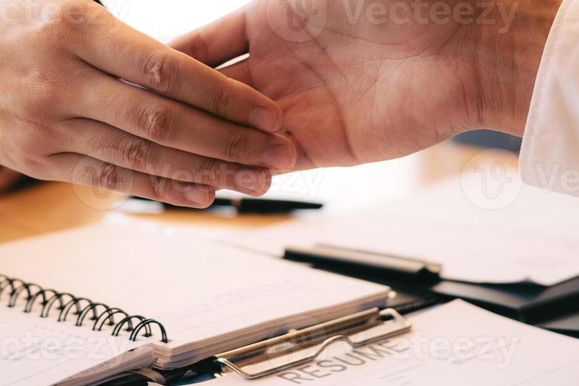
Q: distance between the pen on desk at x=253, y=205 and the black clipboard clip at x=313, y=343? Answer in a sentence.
The pen on desk at x=253, y=205 and the black clipboard clip at x=313, y=343 sit about 19 cm from each other.

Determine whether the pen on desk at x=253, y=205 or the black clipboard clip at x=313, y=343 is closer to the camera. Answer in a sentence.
Of the pen on desk at x=253, y=205 and the black clipboard clip at x=313, y=343, the one in front from the camera's view is the black clipboard clip.

